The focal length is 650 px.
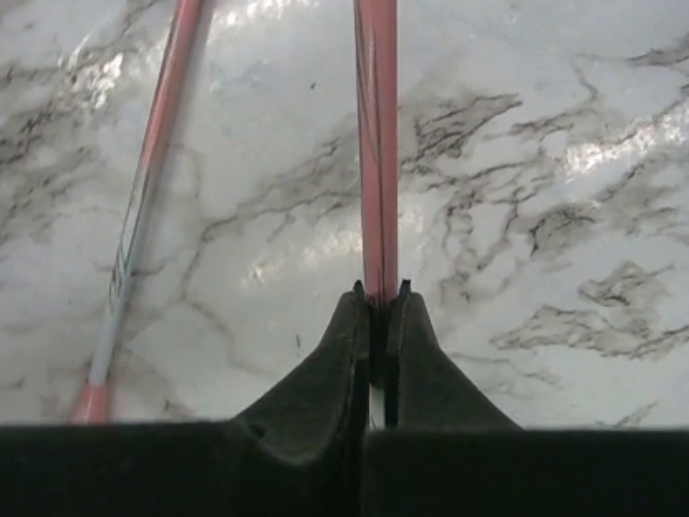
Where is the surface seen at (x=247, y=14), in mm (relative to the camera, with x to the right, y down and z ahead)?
(-34, -87, 231)

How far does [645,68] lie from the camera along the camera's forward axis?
0.213 m

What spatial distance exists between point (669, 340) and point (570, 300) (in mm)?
44

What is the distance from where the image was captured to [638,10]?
0.206 m

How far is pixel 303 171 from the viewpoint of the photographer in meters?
0.251

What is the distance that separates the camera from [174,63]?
0.787 feet

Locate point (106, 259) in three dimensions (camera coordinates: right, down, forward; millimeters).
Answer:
(-98, 0, 283)

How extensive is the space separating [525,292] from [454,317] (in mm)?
31

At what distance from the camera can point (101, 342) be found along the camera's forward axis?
0.956ft

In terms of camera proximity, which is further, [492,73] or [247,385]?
[247,385]

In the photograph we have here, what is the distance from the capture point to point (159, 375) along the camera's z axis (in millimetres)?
302

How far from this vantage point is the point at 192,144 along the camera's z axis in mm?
255

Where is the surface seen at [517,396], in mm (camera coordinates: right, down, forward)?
(74, 59, 274)

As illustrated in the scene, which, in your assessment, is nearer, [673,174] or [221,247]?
[673,174]

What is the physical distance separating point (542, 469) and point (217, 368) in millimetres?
273

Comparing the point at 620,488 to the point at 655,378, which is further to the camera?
the point at 655,378

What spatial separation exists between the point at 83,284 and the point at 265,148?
0.341 ft

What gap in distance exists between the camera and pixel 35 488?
3.5cm

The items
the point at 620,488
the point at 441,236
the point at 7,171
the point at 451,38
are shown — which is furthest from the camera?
the point at 7,171

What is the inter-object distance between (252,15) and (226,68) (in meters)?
0.022

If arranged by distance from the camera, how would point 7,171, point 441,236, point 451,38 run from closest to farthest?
point 451,38 → point 441,236 → point 7,171

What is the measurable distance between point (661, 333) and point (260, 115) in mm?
180

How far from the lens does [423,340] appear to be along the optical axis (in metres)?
0.110
